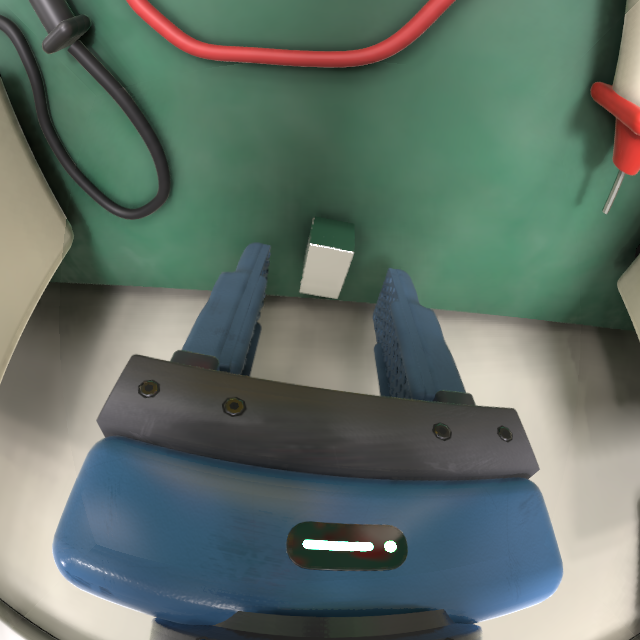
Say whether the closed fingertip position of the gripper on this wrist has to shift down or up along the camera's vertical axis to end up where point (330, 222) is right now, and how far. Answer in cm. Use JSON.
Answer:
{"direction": "up", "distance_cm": 2.8}

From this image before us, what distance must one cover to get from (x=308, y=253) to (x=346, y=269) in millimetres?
20

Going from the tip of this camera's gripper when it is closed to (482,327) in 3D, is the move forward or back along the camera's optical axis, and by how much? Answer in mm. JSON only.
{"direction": "forward", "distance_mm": 60}

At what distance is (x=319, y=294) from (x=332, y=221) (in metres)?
0.038

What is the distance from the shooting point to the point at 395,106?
0.102 metres

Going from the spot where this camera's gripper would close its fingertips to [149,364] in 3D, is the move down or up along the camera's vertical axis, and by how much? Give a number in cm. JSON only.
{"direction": "down", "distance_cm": 2.7}

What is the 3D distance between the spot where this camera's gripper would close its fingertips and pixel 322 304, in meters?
0.068

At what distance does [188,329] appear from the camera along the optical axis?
0.207 metres

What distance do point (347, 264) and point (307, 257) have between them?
0.018 metres

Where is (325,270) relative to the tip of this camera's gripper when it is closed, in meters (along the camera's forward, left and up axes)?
(0.001, 0.000, 0.005)

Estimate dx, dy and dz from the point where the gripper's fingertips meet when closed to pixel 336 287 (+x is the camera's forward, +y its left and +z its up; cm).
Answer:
(1.1, -0.6, -0.2)

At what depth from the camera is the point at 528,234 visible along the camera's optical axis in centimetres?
14.2

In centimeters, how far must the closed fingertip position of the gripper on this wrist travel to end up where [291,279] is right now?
4.4

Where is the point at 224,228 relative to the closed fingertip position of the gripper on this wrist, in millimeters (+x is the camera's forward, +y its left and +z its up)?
(9, 51, 29)

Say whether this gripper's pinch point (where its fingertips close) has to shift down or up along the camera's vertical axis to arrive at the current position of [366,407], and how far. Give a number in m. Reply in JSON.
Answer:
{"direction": "down", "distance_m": 0.036}

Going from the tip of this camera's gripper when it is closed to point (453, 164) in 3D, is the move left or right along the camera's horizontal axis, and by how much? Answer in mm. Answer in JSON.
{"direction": "right", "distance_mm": 53}

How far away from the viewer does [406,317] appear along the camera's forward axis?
0.381ft

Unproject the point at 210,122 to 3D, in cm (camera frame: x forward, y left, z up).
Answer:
(11.2, 4.4, 7.9)

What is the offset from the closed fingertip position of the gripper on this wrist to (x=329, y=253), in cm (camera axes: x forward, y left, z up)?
(-0.9, -0.2, 1.2)

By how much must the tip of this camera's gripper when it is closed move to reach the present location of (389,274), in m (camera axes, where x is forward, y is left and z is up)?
(-0.009, -0.029, 0.003)
